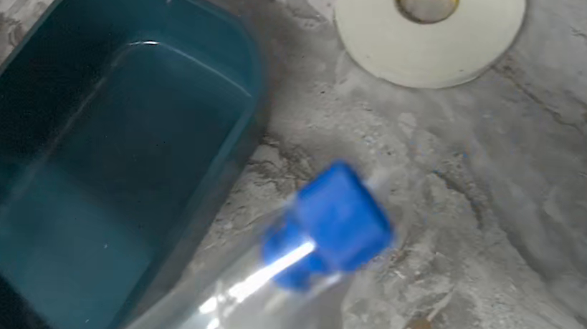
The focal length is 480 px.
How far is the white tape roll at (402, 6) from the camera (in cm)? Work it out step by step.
Actual span ≈ 12.2 cm
Edge pixels: (335, 6), (525, 6)
Span in the image = 525 − 335 = 190 px
Distance = focal length × actual span / span in the image = 480 × 12.2 / 190 = 30.8 cm
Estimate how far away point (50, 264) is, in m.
0.32
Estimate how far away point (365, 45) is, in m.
0.33
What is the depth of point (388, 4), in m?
0.33
